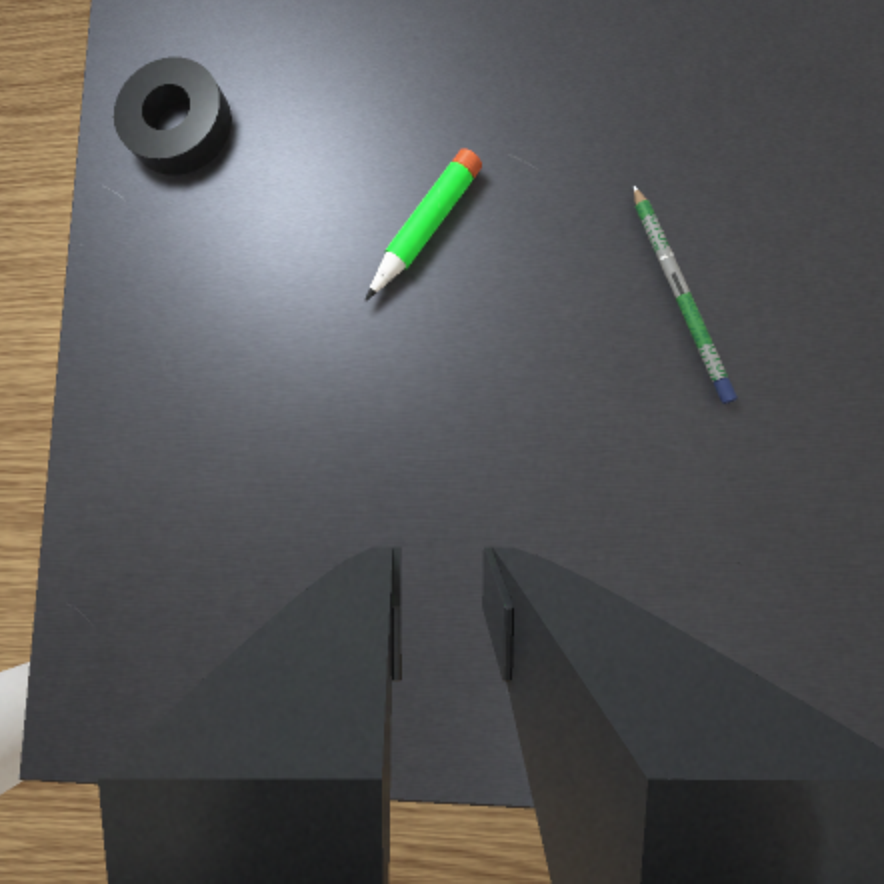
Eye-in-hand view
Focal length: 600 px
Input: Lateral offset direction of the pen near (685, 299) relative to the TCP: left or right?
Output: Right.
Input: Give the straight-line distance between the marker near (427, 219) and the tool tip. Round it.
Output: 10 inches.
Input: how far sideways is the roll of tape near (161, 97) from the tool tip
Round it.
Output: 6 inches left.
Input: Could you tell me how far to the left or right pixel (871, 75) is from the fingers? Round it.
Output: 10 inches right.
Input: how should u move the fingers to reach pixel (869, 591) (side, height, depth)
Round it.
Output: 9 inches right, 3 inches down, 6 inches forward.
